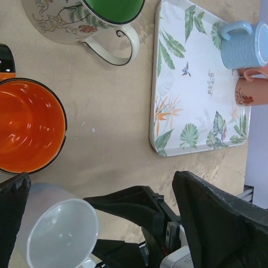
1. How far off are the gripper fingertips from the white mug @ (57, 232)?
16.9 cm
